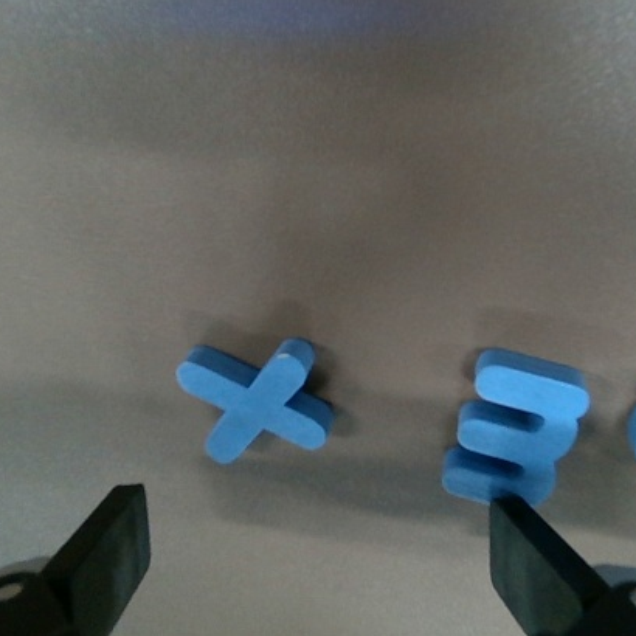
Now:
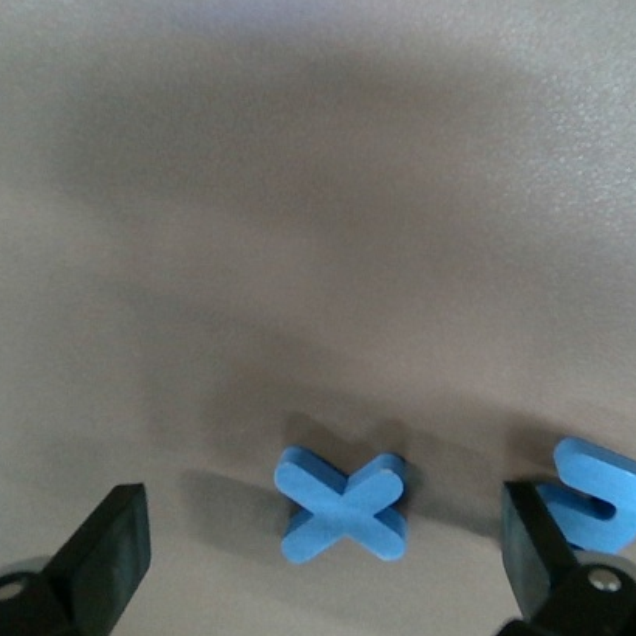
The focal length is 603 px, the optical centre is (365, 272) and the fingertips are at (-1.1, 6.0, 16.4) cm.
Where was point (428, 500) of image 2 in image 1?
[346, 382]
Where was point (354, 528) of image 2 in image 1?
[268, 419]
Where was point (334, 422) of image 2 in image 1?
[232, 314]
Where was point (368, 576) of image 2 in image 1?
[295, 463]
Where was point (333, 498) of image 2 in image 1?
[241, 392]
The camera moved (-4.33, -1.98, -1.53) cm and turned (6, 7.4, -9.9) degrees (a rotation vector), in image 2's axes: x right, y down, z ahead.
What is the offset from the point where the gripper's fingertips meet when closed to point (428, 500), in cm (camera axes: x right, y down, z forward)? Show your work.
Match in image 1: (346, 382)
Lens distortion: small
Without the rotation = (346, 382) rotated by (-6, -7.4, 9.9) degrees = (241, 439)
Shift in x = 241 - 428 = -187 px
Pixels from centre = 241 - 365 = -124 px
Depth = (focal length * move right - pixels from centre * move ahead) / shift = (603 * (-4.33) - (-124) * (-1.53)) / (-187) = (-2610.99 - 189.72) / (-187) = -2800.71 / (-187) = 15.0 cm
Right of the camera = (x - centre x) * depth / focal length = (428 - 365) * 15.0 / 603 = 1.6 cm
Down from the camera = (y - centre y) * depth / focal length = (500 - 272) * 15.0 / 603 = 5.7 cm
Offset = (right, down, depth) - fingertips = (1.6, 5.7, 15.0) - (-1.1, 6.0, 16.4) = (2.7, -0.3, -1.4) cm
Between the fingers? maybe
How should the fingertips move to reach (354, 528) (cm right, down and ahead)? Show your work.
Match in image 1: (268, 419)
Lens distortion: small
Without the rotation = (268, 419) rotated by (-6, -7.4, 9.9) degrees = (150, 466)
Shift in x = 150 - 354 = -204 px
Pixels from centre = 150 - 365 = -215 px
Depth = (focal length * move right - pixels from centre * move ahead) / shift = (603 * (-4.33) - (-215) * (-1.53)) / (-204) = (-2610.99 - 328.95) / (-204) = -2939.94 / (-204) = 14.4 cm
Right of the camera = (x - centre x) * depth / focal length = (354 - 365) * 14.4 / 603 = -0.3 cm
Down from the camera = (y - centre y) * depth / focal length = (528 - 272) * 14.4 / 603 = 6.1 cm
Offset = (right, down, depth) - fingertips = (-0.3, 6.1, 14.4) - (-1.1, 6.0, 16.4) = (0.8, 0.1, -2.0) cm
Between the fingers? yes
